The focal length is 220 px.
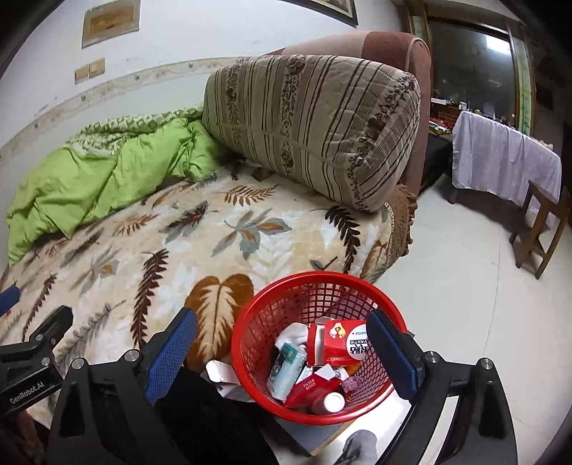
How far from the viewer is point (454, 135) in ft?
3.54

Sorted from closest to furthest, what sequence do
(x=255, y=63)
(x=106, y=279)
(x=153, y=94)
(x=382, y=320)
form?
1. (x=382, y=320)
2. (x=106, y=279)
3. (x=255, y=63)
4. (x=153, y=94)

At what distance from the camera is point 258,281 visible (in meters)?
0.33

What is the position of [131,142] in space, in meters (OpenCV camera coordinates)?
(-0.627, -0.436, 0.677)

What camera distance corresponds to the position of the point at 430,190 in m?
1.55

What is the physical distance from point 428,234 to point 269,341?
1.19 metres

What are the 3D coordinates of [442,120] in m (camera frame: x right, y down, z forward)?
(1.884, -1.486, 1.737)

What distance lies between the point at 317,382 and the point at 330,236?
261 mm

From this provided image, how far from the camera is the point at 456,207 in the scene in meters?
1.31

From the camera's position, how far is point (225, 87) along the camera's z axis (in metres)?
0.58

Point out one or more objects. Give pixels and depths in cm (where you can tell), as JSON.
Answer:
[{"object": "wooden chair", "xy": [540, 233]}, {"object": "pale tube", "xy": [288, 372], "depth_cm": 25.1}, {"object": "white paper scrap", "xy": [222, 376], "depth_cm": 23.4}, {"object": "small white-capped bottle", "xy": [331, 402], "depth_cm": 23.0}]

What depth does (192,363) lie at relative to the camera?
24.5 cm

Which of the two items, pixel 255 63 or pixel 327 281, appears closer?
pixel 327 281

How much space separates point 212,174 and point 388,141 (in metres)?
0.59

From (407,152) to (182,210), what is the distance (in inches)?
22.09

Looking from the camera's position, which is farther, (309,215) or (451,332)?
(451,332)

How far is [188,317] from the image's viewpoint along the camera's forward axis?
0.10m

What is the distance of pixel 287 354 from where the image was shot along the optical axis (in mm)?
267
